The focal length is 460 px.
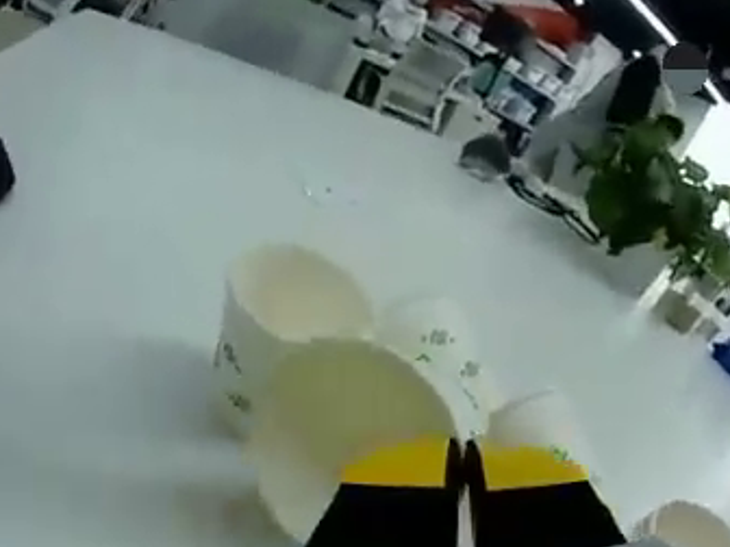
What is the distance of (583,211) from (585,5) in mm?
5330

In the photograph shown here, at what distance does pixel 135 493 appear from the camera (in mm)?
173

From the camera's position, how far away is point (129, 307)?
0.867 ft

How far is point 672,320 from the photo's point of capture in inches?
28.25

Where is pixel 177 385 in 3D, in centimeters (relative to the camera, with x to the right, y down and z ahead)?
(-10.6, 6.3, 23.7)

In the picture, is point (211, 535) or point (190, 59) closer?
point (211, 535)

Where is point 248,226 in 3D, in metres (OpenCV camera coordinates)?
(-0.106, -0.040, 0.407)

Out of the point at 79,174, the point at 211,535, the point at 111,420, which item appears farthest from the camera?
the point at 79,174

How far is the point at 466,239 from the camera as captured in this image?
0.62 meters

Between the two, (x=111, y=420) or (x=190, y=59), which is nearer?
(x=111, y=420)

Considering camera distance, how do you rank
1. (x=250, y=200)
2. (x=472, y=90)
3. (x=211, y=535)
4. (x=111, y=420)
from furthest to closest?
(x=472, y=90)
(x=250, y=200)
(x=111, y=420)
(x=211, y=535)

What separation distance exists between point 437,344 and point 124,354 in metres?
0.18

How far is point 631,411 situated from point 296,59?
1.02m

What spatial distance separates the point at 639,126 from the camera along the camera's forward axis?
741 mm

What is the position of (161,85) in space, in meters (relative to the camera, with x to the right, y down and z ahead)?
(-0.320, -0.266, 0.610)

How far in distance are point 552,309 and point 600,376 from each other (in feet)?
0.41

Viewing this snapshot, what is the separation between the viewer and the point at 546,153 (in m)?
1.60

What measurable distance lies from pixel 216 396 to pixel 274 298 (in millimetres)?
73

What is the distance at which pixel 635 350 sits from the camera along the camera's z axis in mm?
543

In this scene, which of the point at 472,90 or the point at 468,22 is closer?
the point at 472,90

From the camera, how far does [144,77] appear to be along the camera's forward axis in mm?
606

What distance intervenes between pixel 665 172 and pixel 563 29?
5.74 metres

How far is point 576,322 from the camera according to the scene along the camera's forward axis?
1.766 feet
